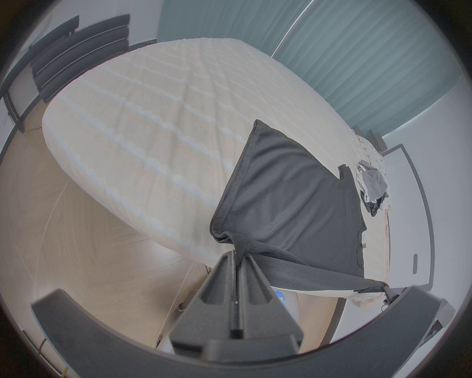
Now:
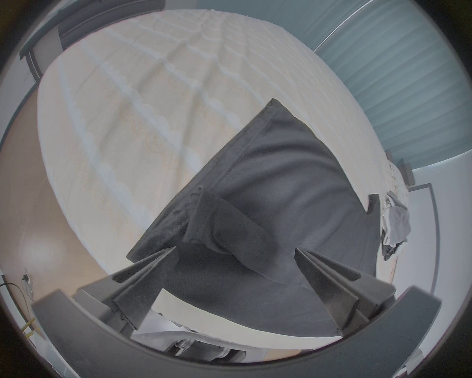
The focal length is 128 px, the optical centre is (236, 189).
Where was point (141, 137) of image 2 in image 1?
[194, 156]
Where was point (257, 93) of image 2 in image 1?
[246, 117]
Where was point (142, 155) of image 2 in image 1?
[199, 166]
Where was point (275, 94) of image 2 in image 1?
[256, 114]
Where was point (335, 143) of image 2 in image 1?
[302, 136]
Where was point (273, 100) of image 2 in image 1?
[257, 120]
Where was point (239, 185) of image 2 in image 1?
[254, 173]
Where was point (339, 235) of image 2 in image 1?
[319, 195]
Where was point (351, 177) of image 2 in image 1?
[319, 157]
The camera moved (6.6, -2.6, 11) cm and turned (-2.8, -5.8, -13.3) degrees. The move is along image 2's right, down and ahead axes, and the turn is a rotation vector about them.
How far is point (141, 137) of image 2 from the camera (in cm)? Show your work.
In image 1: (194, 156)
Lens distortion: too large to triangulate
Estimated depth: about 11.2 cm
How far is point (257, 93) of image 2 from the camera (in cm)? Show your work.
In image 1: (246, 117)
Lens distortion: too large to triangulate
Estimated depth: about 18.4 cm
